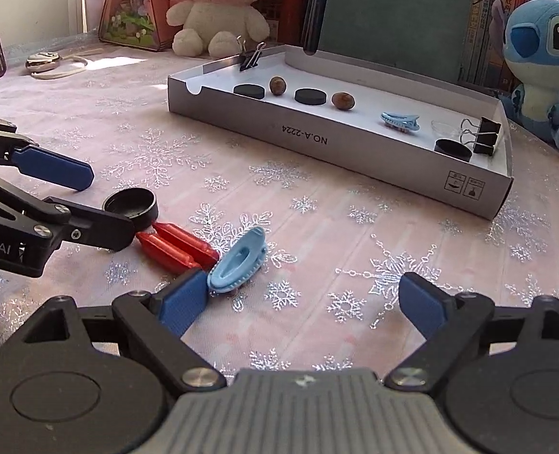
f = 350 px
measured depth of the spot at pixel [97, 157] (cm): 25
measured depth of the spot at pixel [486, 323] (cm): 8
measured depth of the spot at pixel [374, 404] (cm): 5
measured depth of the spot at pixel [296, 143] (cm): 27
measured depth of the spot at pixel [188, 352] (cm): 7
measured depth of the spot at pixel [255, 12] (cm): 49
